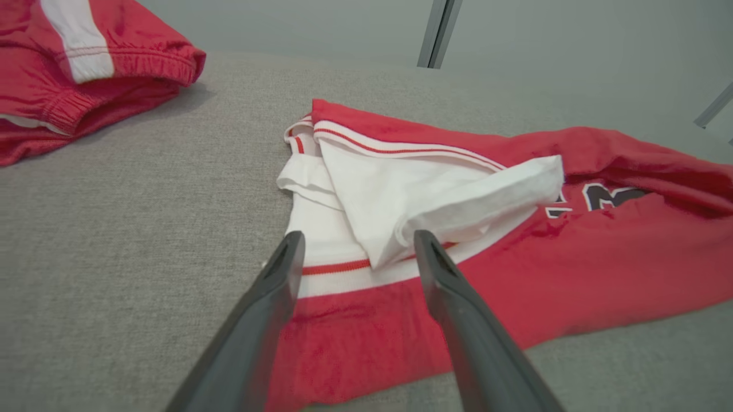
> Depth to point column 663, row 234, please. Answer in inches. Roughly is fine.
7 in
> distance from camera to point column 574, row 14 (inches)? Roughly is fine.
24 in
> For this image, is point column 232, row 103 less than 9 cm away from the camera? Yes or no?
no
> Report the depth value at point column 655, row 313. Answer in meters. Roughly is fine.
0.15 m
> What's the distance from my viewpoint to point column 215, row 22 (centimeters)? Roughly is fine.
53 cm
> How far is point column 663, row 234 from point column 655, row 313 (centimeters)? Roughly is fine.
6 cm
